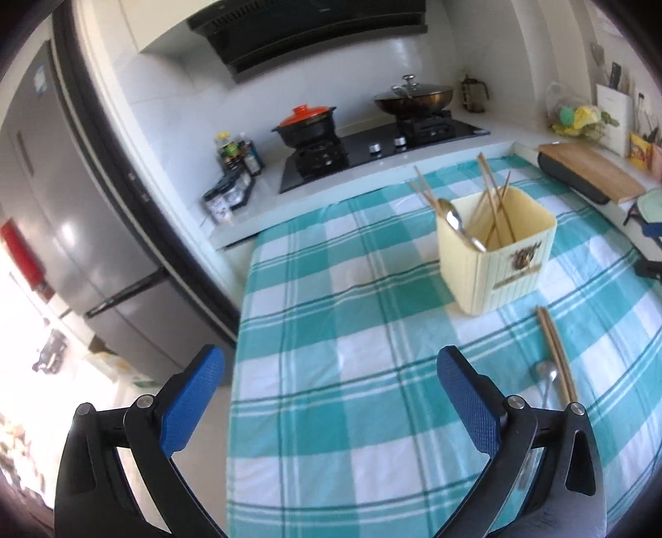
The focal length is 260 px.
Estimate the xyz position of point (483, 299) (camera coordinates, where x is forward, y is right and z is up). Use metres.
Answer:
(0.302, 0.210, -0.034)

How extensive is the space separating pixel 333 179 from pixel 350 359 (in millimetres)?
529

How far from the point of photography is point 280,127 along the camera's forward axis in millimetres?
764

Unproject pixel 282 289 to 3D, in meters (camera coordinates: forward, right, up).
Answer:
(0.521, -0.095, -0.032)

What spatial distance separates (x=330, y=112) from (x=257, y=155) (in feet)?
1.467

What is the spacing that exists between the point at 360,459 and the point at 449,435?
0.363 ft

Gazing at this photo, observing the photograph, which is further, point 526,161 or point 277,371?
point 526,161

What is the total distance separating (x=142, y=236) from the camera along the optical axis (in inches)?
24.47

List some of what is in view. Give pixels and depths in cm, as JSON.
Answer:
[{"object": "checked tabletop", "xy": [352, 331], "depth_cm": 39.2}]

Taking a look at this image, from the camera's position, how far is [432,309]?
368 mm

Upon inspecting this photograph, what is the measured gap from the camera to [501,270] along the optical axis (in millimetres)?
267

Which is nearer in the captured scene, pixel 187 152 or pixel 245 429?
pixel 245 429

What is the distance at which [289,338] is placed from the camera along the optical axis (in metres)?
0.424

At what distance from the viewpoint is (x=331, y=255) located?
54.4 centimetres

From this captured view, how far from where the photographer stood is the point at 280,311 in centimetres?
48.1

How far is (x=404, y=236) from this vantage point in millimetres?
511

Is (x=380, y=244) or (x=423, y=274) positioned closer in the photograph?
(x=423, y=274)

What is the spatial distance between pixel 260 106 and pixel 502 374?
1246 mm
